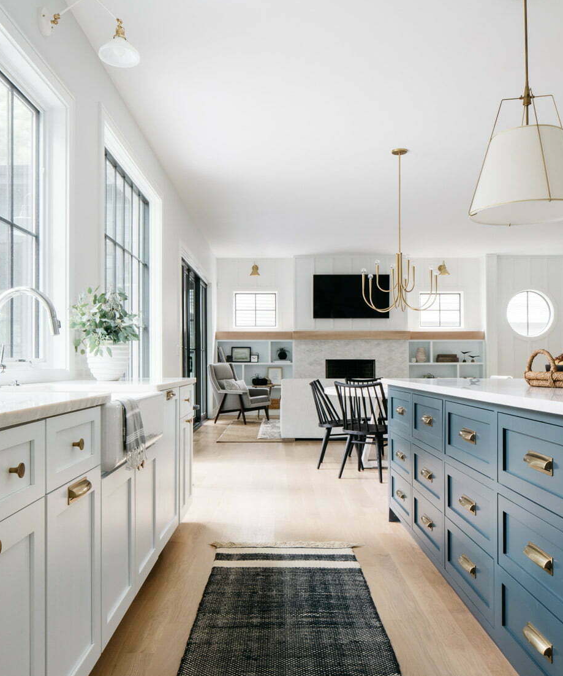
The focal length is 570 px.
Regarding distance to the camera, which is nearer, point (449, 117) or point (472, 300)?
point (449, 117)

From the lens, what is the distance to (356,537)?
3184mm

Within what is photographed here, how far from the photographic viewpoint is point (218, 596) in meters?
2.42

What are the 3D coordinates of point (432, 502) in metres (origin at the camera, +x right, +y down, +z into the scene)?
(0.67, 0.73, 2.54)

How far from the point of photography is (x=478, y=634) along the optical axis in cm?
207

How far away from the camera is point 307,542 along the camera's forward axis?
307 centimetres

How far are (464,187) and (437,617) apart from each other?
4440 millimetres

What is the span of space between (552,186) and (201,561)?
2249 millimetres

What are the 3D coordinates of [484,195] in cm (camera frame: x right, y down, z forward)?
(75, -52, 209)

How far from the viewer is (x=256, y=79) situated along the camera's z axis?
3368 millimetres

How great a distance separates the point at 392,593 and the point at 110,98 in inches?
120

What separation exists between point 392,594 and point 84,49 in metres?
2.97

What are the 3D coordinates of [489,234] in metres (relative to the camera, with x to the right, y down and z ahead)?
(2.88, -1.44, 7.91)

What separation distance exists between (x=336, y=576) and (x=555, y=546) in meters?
1.42

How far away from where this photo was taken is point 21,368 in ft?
7.59

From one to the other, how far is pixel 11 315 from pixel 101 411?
891 millimetres

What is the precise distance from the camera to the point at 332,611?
7.42 ft

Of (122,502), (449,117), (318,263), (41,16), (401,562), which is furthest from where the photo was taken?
(318,263)

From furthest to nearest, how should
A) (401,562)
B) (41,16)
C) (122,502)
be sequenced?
(401,562) > (41,16) > (122,502)

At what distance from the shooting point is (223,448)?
20.3 ft

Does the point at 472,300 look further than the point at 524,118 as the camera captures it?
Yes

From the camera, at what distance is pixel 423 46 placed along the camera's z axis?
9.83 feet
